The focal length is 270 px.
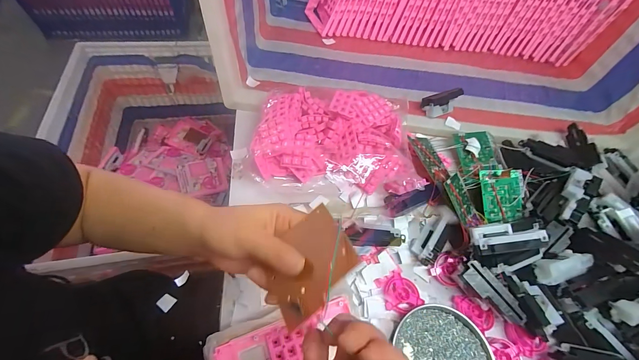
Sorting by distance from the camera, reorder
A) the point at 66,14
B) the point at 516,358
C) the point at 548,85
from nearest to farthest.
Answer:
the point at 516,358 → the point at 548,85 → the point at 66,14

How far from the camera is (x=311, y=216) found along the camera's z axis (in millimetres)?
237

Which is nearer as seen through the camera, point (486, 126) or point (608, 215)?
point (608, 215)

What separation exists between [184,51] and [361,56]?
771mm

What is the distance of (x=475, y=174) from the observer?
512mm

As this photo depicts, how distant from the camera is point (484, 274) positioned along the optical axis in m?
0.38

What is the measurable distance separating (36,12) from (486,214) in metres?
2.33

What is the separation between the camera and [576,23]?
0.63 meters

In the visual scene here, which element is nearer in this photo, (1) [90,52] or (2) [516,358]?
(2) [516,358]

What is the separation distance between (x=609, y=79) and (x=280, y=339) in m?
0.84

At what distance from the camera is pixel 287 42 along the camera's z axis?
2.177ft

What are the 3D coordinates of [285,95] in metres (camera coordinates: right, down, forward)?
(-0.058, -0.144, 0.467)

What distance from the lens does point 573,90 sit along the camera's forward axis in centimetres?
65.4

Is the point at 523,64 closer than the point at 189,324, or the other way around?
the point at 189,324

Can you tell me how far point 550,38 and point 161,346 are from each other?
1007mm

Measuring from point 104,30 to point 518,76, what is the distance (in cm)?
212.0

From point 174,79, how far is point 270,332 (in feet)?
3.80

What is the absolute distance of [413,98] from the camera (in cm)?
59.8

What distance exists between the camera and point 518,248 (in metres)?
0.37

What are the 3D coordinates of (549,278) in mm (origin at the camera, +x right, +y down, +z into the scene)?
(325, 140, 387)

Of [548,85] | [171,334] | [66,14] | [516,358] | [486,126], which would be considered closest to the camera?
[516,358]

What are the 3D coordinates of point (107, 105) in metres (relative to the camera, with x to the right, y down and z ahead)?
(-0.860, -0.303, 1.108)

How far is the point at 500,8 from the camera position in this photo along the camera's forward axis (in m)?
0.63
